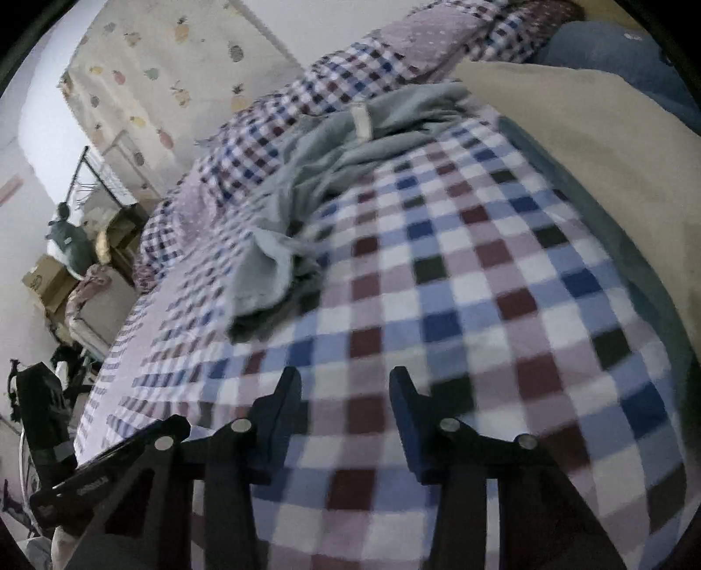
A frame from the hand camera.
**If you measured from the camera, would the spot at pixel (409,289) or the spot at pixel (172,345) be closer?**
The spot at pixel (409,289).

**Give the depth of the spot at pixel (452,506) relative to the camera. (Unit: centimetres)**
About 4.5 centimetres.

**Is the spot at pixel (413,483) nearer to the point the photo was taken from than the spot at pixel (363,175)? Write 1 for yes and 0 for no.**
1

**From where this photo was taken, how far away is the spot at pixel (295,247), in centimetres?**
About 21.8 centimetres.

